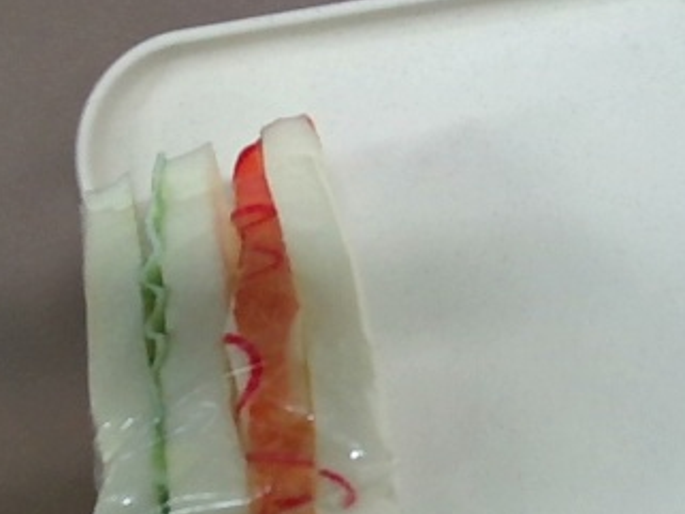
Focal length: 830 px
1. Locate a sandwich with one point. Format: JSON
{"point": [237, 442]}
